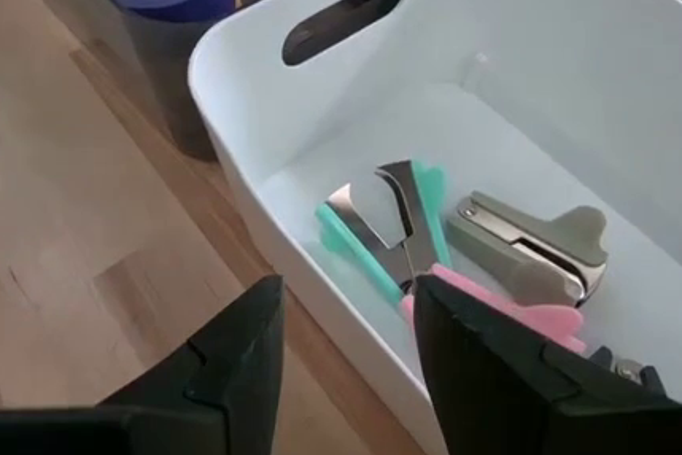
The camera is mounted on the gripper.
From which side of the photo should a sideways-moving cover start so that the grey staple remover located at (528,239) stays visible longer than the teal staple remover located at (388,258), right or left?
Left.
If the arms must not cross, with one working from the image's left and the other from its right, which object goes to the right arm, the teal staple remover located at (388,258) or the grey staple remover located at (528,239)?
The grey staple remover.
